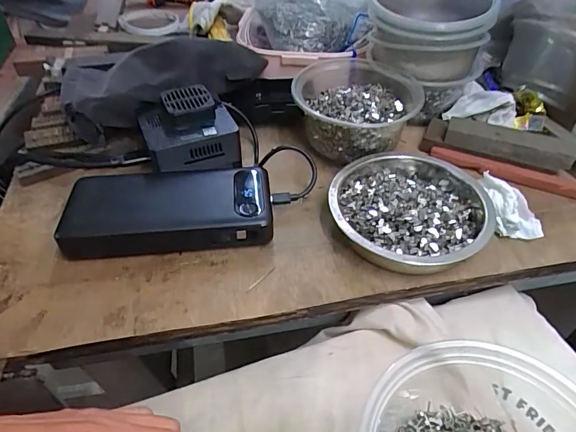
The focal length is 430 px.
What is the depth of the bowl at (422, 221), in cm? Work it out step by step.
Opposite edges: (328, 212), (496, 212)
Actual size ≈ 13.4 cm
Size in the image = 496 − 328 = 168 px
Distance from the camera = focal length × actual size ÷ size in the image = 430 × 13.4 ÷ 168 = 34.3 cm
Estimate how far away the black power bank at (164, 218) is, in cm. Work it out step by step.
Opposite edges: (59, 218), (272, 207)
Actual size ≈ 16.9 cm
Size in the image = √((272 − 59)² + (218 − 207)²) = 213 px
Distance from the camera = focal length × actual size ÷ size in the image = 430 × 16.9 ÷ 213 = 34.1 cm
